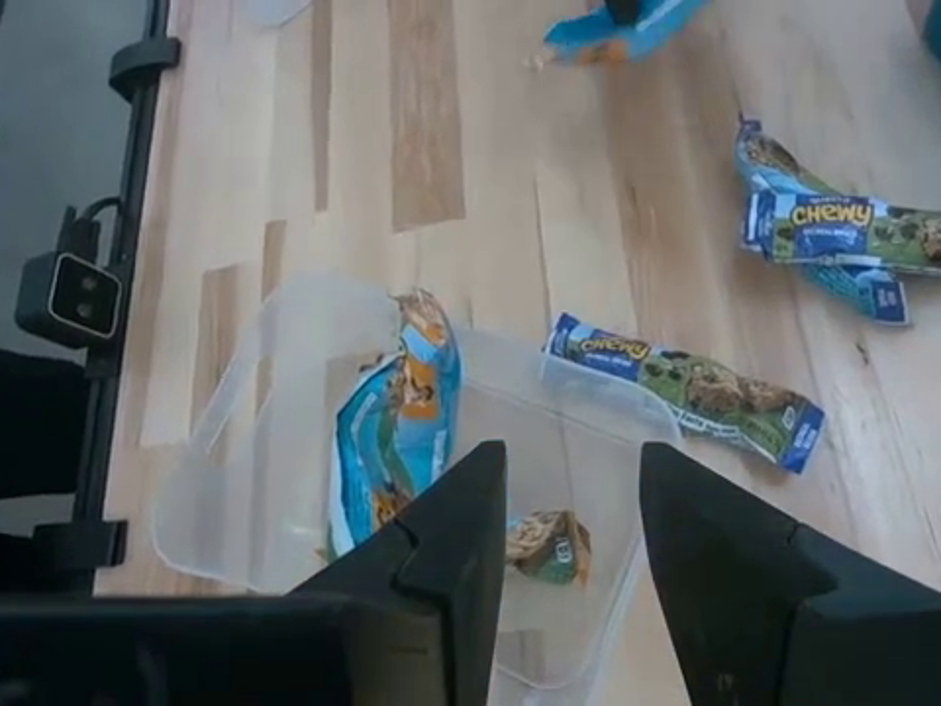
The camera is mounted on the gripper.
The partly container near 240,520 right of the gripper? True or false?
False
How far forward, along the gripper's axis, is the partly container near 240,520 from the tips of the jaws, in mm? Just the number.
199
